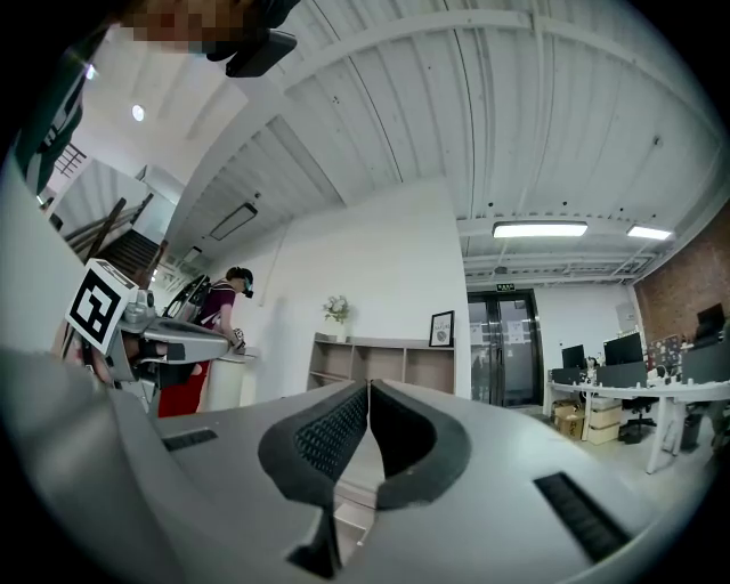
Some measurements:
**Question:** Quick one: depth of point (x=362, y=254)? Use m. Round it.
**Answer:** 1.5

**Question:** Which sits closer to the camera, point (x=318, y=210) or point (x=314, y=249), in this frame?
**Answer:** point (x=314, y=249)

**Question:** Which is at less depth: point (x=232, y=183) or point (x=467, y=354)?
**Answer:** point (x=467, y=354)

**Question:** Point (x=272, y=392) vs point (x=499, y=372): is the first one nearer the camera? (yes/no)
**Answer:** yes

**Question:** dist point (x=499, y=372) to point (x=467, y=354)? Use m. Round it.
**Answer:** 3.1

